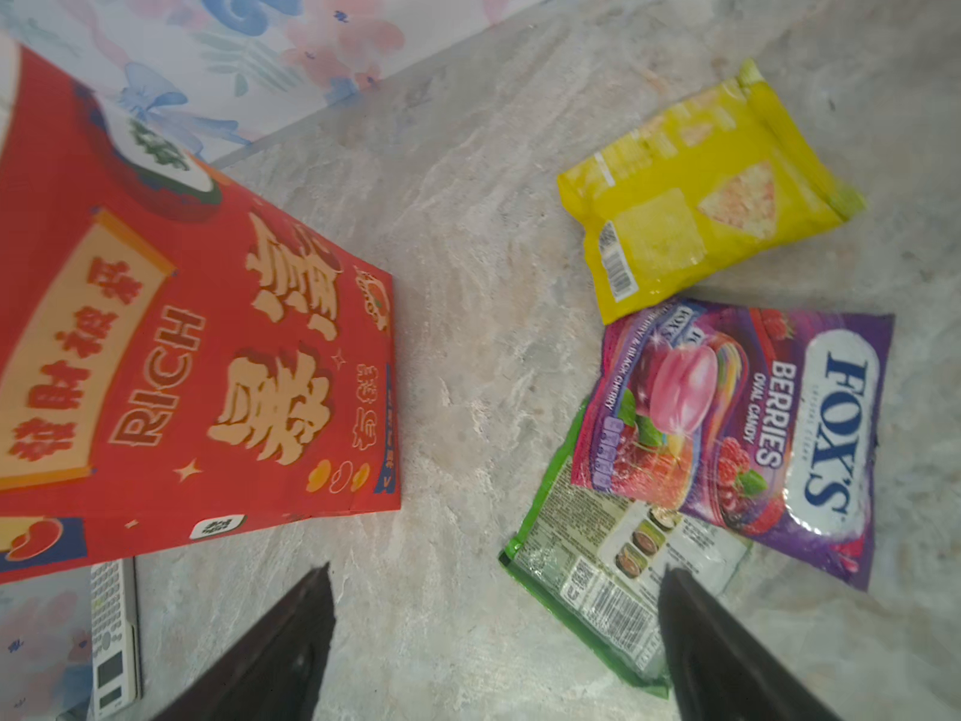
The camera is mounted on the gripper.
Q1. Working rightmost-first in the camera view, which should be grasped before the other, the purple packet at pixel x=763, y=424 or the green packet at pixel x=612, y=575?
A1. the purple packet

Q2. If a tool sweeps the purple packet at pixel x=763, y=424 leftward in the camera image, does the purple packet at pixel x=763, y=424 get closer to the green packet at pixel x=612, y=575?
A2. yes

